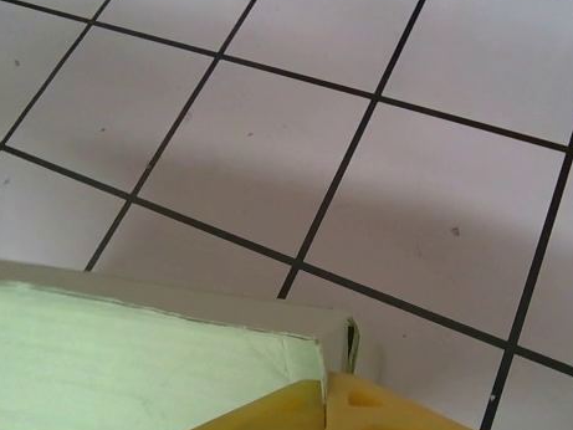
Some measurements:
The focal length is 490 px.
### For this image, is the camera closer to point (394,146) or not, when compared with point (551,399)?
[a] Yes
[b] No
b

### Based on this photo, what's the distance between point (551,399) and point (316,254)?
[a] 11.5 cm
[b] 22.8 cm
a

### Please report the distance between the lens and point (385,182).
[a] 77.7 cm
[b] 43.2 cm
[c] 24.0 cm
c

